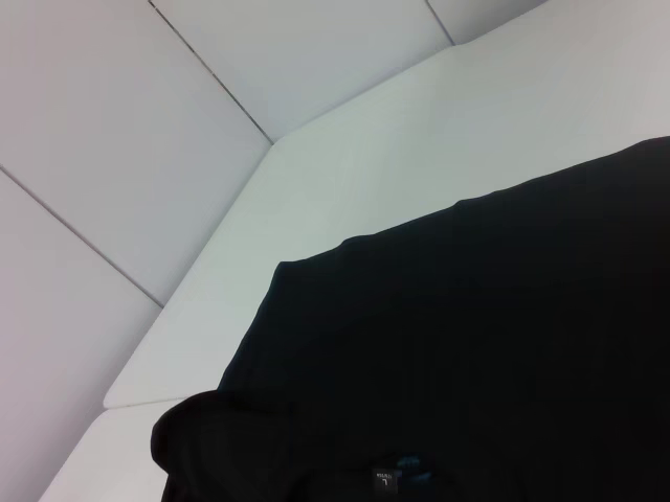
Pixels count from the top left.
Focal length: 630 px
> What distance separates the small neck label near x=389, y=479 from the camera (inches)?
16.5 in
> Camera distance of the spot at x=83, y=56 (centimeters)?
93.5 cm
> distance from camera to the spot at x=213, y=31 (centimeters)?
104.0 cm
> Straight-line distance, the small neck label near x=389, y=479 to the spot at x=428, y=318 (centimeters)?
14.1 cm
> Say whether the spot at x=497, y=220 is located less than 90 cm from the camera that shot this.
yes
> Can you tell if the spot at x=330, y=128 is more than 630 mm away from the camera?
yes
